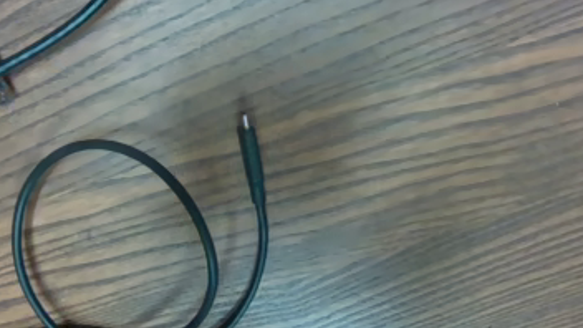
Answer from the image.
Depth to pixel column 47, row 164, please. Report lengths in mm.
roughly 236 millimeters
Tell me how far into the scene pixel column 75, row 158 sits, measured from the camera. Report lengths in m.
roughly 0.237 meters
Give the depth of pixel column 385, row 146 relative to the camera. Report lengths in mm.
roughly 240 millimeters
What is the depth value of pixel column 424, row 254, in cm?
roughly 25.0 centimeters
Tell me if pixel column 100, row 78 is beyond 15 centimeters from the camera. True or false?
true
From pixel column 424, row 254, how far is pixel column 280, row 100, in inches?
roughly 3.8 inches
